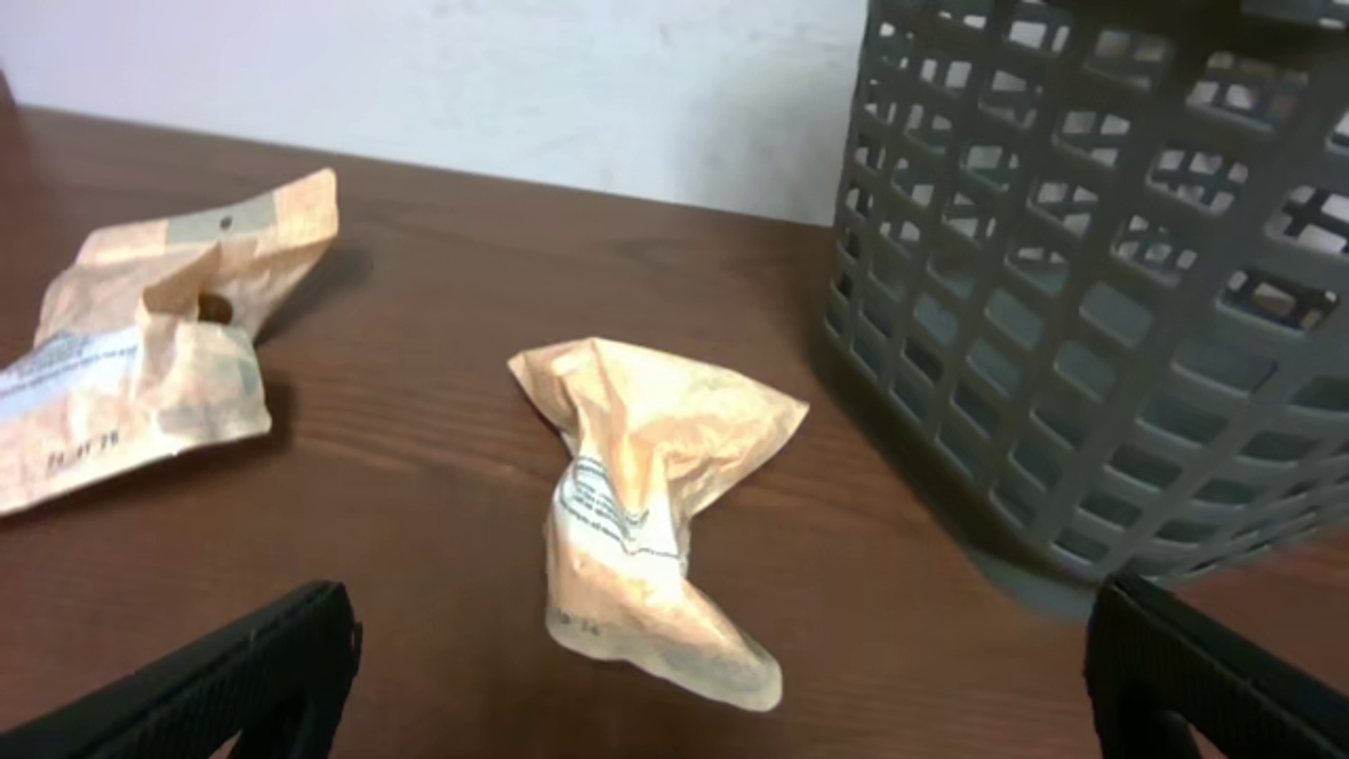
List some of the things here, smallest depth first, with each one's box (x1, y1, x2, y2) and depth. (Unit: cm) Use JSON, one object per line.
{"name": "gray plastic basket", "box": [824, 0, 1349, 582], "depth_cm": 21.6}
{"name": "crumpled paper packet", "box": [0, 169, 339, 514], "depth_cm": 25.7}
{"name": "crumpled paper packet", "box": [510, 339, 807, 711], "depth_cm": 27.6}

